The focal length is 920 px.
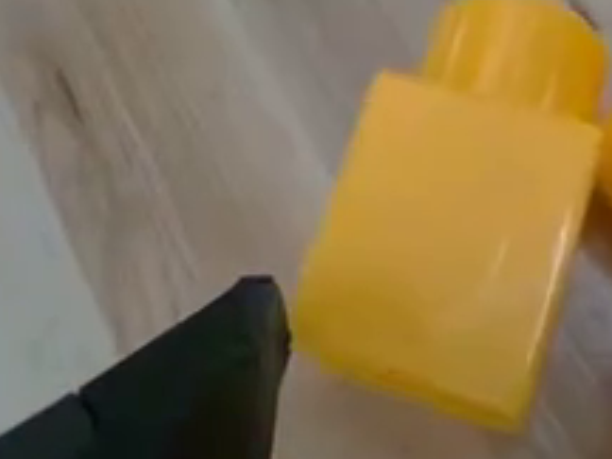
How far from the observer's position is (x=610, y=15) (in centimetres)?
14.9

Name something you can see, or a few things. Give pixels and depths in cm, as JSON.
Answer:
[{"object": "single-stud yellow block", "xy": [457, 228], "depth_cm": 11.2}]

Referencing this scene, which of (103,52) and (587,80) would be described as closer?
(587,80)

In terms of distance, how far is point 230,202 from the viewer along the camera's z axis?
0.512 feet

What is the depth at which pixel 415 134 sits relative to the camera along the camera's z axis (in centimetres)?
11.7

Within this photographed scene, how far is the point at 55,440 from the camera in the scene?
7.0 cm

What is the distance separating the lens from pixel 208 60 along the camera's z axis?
0.164 metres

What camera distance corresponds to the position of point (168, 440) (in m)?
0.071

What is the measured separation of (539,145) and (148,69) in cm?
8.0

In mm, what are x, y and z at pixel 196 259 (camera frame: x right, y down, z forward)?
(-17, 5, 155)

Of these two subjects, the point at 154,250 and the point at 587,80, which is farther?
the point at 154,250

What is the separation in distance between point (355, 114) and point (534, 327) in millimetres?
60

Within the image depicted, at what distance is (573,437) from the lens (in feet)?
0.441

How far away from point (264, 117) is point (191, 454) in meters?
0.091

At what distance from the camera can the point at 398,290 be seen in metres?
0.112

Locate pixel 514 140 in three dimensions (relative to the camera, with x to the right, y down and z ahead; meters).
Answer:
(0.026, -0.011, 0.114)

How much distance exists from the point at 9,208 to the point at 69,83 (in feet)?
0.080
